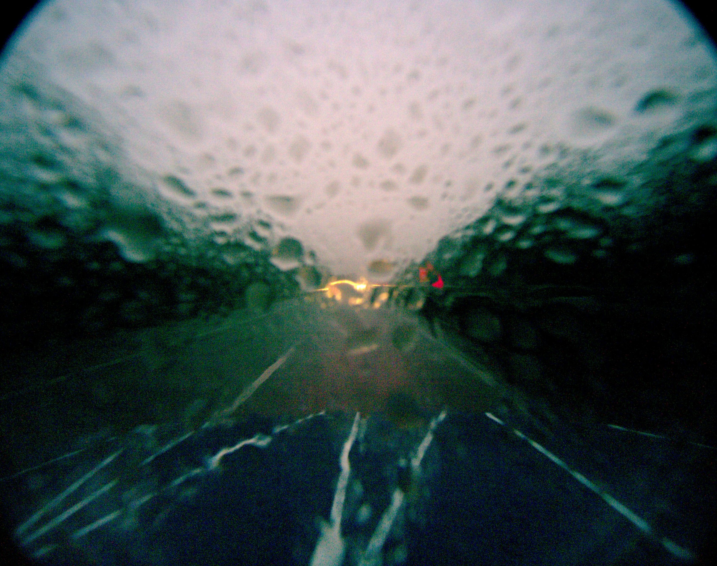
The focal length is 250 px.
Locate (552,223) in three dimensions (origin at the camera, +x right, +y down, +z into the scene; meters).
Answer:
(30.67, -9.86, 40.10)

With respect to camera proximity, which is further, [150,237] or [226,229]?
[226,229]

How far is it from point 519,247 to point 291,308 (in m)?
41.2

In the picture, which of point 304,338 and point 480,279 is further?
point 480,279

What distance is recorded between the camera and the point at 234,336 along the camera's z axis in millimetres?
8715

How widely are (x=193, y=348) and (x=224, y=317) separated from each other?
7.77 meters

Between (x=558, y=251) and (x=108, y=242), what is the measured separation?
58.5 meters

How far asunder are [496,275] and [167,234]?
75616 mm

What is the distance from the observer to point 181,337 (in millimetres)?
8984

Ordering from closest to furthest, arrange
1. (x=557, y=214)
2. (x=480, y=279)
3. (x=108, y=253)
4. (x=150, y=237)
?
(x=108, y=253), (x=150, y=237), (x=557, y=214), (x=480, y=279)

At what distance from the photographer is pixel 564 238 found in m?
39.1

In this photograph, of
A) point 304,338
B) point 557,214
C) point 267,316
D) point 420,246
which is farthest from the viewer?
point 420,246

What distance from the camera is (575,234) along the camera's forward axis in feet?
130

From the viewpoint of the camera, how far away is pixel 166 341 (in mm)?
8388

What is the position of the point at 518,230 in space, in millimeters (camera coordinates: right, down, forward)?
(34537, -12063, 54838)

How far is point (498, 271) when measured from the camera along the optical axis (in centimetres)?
6345

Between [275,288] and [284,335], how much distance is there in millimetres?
33557

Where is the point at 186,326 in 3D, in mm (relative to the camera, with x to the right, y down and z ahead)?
(-7958, 1862, 11527)

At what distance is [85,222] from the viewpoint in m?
22.0

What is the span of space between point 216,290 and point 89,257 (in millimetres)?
16750

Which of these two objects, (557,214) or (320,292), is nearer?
(557,214)

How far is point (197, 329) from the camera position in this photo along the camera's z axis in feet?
34.9

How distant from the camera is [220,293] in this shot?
37419 mm
